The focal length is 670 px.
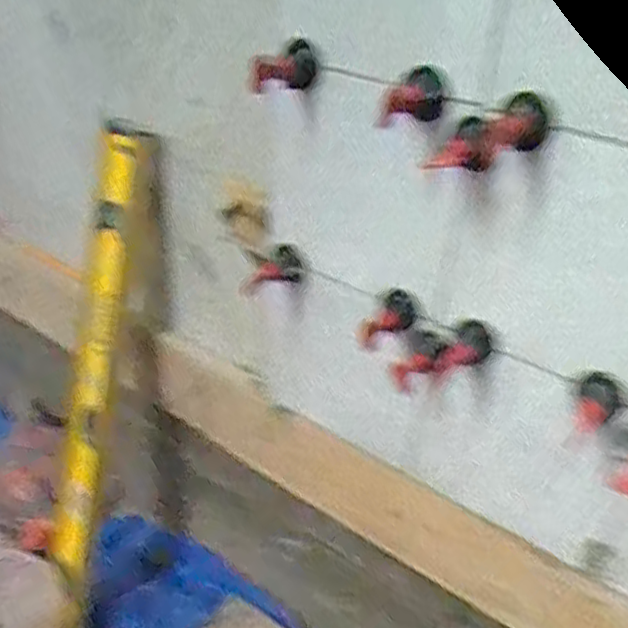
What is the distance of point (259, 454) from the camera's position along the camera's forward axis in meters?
0.682

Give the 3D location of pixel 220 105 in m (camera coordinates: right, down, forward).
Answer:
(-0.075, -0.167, 0.532)

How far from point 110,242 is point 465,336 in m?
0.346

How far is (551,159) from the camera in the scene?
0.370 meters

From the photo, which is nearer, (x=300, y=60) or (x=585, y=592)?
(x=300, y=60)

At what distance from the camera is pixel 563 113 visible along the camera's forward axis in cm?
35.2

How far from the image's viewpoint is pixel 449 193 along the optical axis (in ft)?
1.373

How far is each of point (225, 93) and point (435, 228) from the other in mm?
203

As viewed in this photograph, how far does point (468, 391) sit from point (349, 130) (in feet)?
0.652

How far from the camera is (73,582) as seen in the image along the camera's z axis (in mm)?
778

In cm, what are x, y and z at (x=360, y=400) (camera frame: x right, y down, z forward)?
(3.8, 7.0, 53.9)

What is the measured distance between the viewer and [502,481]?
494mm

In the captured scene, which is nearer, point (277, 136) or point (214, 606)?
point (277, 136)

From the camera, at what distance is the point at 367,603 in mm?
722

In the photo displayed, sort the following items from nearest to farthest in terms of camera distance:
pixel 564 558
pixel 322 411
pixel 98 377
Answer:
1. pixel 564 558
2. pixel 322 411
3. pixel 98 377

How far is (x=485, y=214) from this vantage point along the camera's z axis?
40.8cm

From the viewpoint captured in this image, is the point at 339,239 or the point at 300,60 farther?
the point at 339,239

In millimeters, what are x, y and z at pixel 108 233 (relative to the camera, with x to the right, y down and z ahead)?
(-190, -75, 617)

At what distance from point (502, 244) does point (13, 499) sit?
29.21 inches

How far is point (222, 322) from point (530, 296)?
1.020 ft

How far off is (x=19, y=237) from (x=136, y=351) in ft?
0.956

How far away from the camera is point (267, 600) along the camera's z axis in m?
0.811

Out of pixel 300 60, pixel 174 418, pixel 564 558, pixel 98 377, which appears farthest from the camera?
pixel 174 418
